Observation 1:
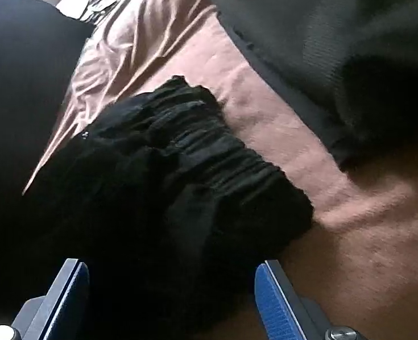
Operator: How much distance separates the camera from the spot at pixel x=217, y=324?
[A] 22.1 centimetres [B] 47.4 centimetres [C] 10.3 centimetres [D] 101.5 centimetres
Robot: [A] 22.1 centimetres
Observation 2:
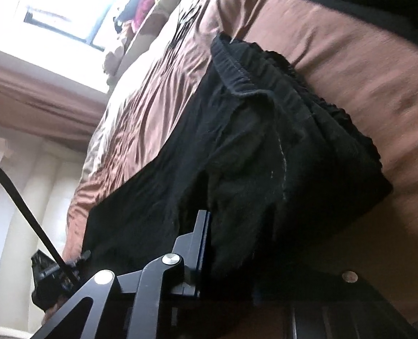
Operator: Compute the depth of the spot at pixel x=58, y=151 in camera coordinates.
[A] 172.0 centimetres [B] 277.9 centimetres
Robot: [A] 172.0 centimetres
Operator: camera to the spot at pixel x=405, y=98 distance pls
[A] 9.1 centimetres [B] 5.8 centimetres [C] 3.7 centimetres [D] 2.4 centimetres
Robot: [A] 9.1 centimetres
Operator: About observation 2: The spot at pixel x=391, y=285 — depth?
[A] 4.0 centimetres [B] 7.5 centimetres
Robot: [B] 7.5 centimetres
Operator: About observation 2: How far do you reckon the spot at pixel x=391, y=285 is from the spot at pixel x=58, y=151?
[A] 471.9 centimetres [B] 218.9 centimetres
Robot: [B] 218.9 centimetres
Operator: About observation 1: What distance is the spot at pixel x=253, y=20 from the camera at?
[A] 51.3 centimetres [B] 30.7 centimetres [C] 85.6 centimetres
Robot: [B] 30.7 centimetres
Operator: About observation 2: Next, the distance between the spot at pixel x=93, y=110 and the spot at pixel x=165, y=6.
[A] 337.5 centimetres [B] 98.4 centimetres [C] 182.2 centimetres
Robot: [B] 98.4 centimetres
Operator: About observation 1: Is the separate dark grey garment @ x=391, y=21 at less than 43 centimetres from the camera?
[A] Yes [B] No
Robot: [A] Yes
